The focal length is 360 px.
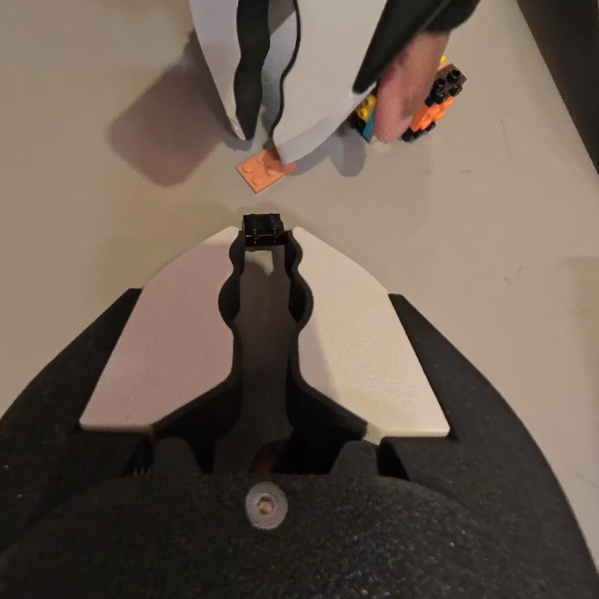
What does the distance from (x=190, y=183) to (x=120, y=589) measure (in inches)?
5.92

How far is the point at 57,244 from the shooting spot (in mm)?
150

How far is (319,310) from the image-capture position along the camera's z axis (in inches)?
3.60

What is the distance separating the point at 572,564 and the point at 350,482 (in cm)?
3.0

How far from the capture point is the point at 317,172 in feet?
0.555

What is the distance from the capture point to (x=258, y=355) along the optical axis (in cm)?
15.2

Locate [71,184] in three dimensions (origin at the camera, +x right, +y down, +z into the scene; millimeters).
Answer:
(-109, -55, 155)

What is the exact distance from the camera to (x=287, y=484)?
0.185 feet

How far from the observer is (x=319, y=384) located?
0.075 meters

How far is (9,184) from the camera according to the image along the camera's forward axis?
151 mm

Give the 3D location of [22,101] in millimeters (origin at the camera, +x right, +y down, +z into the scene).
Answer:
(-142, -101, 159)

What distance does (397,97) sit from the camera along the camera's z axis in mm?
117

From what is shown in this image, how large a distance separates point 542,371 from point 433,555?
139mm

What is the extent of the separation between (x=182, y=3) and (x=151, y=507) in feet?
0.784

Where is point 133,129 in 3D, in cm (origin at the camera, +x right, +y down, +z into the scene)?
(-8.4, -8.5, 16.3)

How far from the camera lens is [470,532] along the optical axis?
0.055 m
